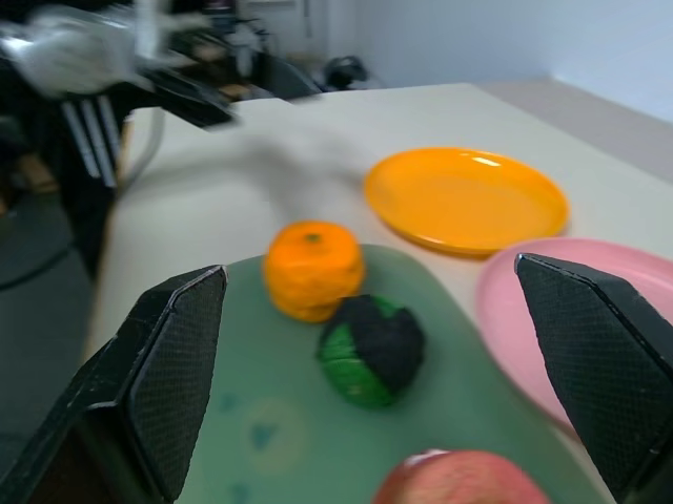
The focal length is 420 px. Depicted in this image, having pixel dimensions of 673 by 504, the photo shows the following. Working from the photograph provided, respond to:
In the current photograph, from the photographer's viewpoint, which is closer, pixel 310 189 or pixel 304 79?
pixel 304 79

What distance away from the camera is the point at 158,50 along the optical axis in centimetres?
28.0

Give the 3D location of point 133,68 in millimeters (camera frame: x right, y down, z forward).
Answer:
(-137, -127, 285)

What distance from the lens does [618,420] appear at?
6.7 cm

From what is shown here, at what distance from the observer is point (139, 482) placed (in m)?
0.06

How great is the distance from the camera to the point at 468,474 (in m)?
0.16

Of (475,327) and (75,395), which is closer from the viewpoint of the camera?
(75,395)

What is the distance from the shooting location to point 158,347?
0.07m

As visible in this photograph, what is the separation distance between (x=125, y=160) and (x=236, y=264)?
287 mm

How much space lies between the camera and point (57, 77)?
297 mm

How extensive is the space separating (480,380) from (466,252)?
125 mm

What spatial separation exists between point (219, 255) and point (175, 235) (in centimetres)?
5.8

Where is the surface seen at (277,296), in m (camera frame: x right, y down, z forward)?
(-0.036, 0.030, 0.279)

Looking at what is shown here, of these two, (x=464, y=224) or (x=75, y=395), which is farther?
(x=464, y=224)

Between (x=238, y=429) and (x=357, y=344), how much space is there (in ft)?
0.28

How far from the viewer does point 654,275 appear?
0.32 metres

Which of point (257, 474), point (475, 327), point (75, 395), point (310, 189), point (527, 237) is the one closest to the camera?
point (75, 395)

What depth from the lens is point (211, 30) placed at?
11.98 inches

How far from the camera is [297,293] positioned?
0.883 ft

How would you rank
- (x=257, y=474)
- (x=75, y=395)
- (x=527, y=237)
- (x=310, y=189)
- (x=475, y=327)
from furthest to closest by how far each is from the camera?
(x=310, y=189), (x=527, y=237), (x=475, y=327), (x=257, y=474), (x=75, y=395)

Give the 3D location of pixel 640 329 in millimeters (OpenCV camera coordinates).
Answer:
(49, 12, 64)

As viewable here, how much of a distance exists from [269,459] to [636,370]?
20.3 cm

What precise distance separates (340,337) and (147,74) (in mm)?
224
